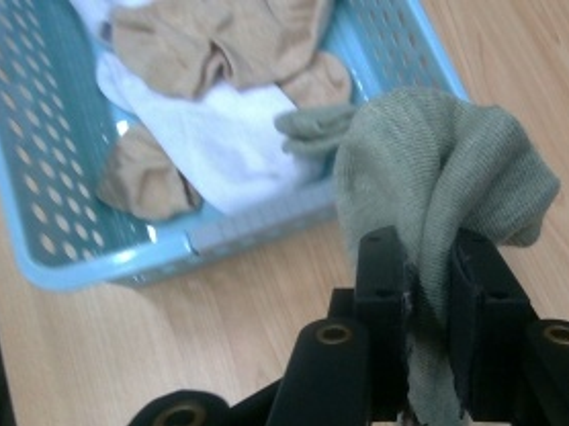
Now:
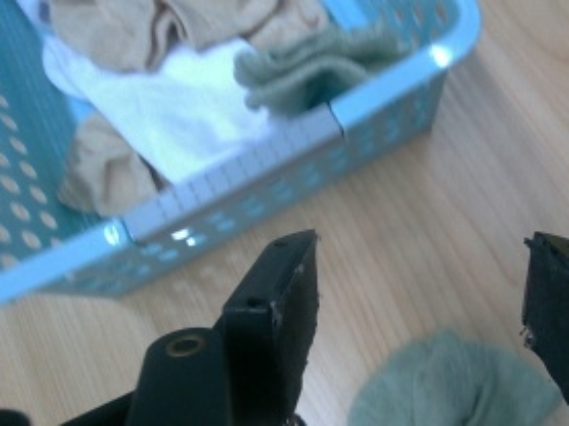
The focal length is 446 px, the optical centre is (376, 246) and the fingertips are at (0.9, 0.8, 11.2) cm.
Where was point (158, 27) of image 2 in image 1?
[209, 65]
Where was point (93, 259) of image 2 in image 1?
[158, 261]
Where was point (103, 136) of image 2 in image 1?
[143, 146]
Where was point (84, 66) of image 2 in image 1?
[135, 84]
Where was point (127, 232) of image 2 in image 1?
[190, 243]
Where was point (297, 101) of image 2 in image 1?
[328, 156]
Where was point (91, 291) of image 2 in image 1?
[125, 282]
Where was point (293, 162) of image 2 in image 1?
[323, 208]
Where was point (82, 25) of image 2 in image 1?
[141, 50]
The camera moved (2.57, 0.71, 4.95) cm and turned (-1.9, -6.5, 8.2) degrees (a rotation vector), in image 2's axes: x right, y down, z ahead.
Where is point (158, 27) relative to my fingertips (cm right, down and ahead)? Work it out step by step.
In image 1: (209, 65)
Lens distortion: small
Without the rotation = (209, 65) rotated by (1.9, 6.5, -8.2) degrees = (239, 76)
Parallax in x = 239 - 158 = 81 px
Pixels from centre = 239 - 376 = -137 px
Depth = (focal length * move right - pixels from centre * move ahead) / parallax = (446 * 2.57 - (-137) * 4.95) / 81 = (1146.22 - (-678.15)) / 81 = 1824.37 / 81 = 22.5 cm
Right of the camera: about -11.2 cm
Down from the camera: about -11.2 cm
Offset = (right, down, depth) - fingertips = (-11.2, -11.2, 22.5) - (0.9, 0.8, 11.2) = (-12.1, -12.0, 11.3) cm
Between the fingers? no
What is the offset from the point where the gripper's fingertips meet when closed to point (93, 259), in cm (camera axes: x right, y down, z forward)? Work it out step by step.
In image 1: (158, 261)
Lens distortion: small
Without the rotation = (158, 261) rotated by (1.9, 6.5, -8.2) degrees = (221, 272)
Parallax in x = 221 - 93 = 128 px
Pixels from centre = 221 - 376 = -155 px
Depth = (focal length * move right - pixels from centre * move ahead) / parallax = (446 * 2.57 - (-155) * 4.95) / 128 = (1146.22 - (-767.25)) / 128 = 1913.47 / 128 = 14.9 cm
Right of the camera = (x - centre x) * depth / focal length = (93 - 376) * 14.9 / 446 = -9.5 cm
Down from the camera = (y - centre y) * depth / focal length = (259 - 246) * 14.9 / 446 = 0.4 cm
Offset = (right, down, depth) - fingertips = (-9.5, 0.4, 14.9) - (0.9, 0.8, 11.2) = (-10.4, -0.4, 3.7) cm
Between the fingers? no
